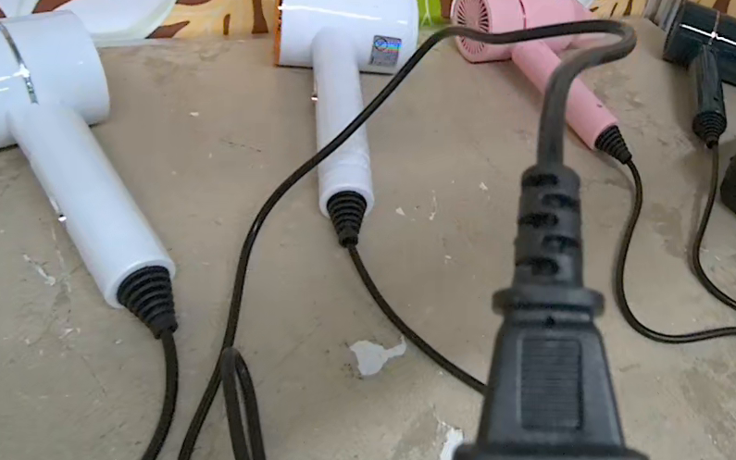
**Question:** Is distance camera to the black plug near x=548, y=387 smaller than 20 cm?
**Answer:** Yes

